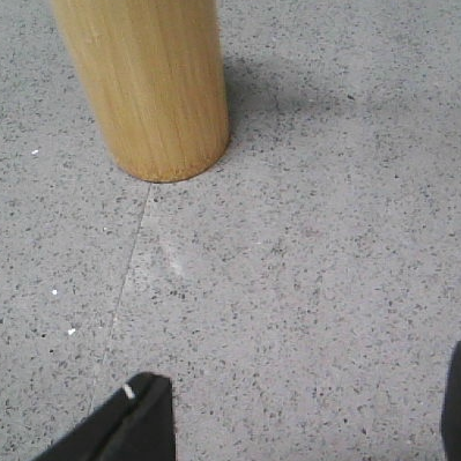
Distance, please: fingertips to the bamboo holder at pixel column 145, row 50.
21.3 centimeters
